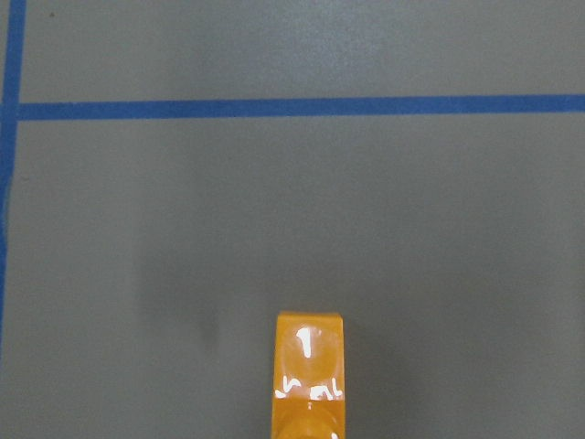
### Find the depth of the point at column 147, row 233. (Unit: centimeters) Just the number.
22.7

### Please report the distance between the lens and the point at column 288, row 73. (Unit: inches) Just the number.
9.2

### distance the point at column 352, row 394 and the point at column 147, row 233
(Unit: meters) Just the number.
0.136

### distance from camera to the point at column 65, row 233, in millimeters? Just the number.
229

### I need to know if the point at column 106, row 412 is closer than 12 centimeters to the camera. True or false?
False.

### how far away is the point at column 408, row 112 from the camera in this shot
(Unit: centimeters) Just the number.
22.9

